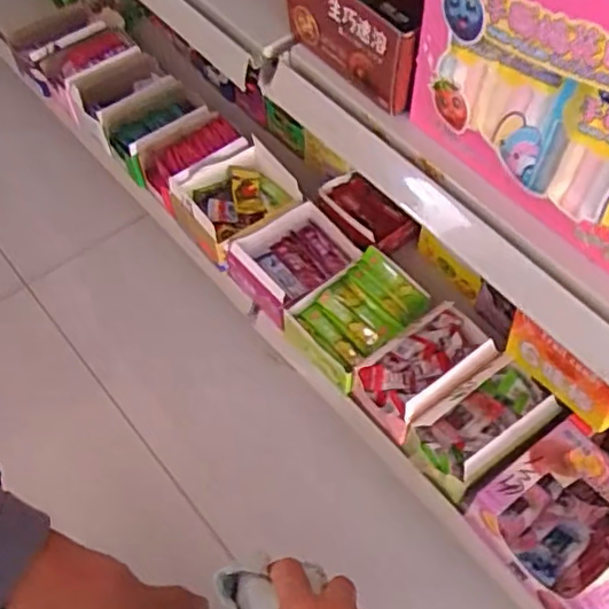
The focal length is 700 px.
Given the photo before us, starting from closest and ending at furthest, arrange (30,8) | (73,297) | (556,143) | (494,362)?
(556,143) → (494,362) → (30,8) → (73,297)

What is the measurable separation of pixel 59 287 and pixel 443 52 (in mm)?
970

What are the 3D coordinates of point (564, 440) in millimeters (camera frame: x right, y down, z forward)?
(239, 125, 625)

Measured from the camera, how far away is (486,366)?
0.678 metres

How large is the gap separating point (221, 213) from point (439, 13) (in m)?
0.447

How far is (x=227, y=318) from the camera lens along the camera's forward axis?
1186 mm

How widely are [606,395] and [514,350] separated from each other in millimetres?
111

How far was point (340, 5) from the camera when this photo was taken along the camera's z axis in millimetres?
482

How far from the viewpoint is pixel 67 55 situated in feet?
3.051

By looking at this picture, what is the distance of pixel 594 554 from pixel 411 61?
44.5 cm

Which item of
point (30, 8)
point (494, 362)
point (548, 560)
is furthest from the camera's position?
point (30, 8)

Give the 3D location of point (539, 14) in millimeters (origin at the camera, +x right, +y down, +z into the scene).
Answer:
(121, -148, 361)

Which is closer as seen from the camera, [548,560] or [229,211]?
[548,560]

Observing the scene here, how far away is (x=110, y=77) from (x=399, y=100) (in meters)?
0.537

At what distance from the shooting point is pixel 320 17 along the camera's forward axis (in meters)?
0.508

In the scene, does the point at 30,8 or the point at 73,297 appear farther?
the point at 73,297

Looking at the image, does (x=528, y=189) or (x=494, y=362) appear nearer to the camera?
(x=528, y=189)

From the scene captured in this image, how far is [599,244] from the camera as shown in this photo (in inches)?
16.71

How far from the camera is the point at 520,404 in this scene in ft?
2.207

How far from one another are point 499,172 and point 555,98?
7.5cm

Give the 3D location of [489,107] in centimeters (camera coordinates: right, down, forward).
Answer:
(11.7, -12.4, 44.3)

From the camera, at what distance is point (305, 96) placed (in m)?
0.547

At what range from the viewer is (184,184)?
818 mm
